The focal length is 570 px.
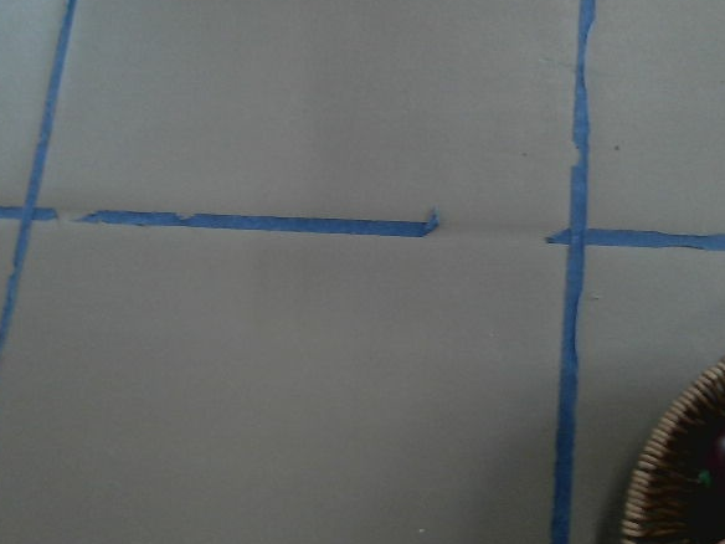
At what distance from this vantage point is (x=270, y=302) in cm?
38.5

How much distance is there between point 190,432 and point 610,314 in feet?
0.90

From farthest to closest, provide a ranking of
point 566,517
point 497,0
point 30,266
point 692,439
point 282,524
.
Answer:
point 30,266
point 497,0
point 282,524
point 566,517
point 692,439

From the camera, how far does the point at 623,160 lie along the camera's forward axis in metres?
0.36

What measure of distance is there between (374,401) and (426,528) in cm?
7.9

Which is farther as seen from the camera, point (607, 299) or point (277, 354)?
point (277, 354)

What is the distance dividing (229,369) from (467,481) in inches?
6.60

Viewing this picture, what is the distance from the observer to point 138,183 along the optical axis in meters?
0.42

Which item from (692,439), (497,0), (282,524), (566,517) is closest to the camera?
(692,439)

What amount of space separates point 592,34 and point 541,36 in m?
0.03

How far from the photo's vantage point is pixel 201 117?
0.42 m

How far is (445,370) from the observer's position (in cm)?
35.3

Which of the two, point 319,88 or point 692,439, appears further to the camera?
point 319,88

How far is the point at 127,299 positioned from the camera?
407mm

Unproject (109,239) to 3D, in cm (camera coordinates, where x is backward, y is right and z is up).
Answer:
(-41.9, -18.5, 2.4)

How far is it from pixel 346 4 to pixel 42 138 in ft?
0.84

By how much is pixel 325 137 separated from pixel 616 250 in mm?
203

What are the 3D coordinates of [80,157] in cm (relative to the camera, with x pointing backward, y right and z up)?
(-43.9, -21.6, 8.8)

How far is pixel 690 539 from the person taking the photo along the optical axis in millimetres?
299

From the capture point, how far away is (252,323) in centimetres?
38.5

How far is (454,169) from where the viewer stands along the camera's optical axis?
37.7 centimetres

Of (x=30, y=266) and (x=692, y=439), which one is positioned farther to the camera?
(x=30, y=266)

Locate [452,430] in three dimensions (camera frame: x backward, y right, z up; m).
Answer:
(-0.346, 0.054, -0.096)
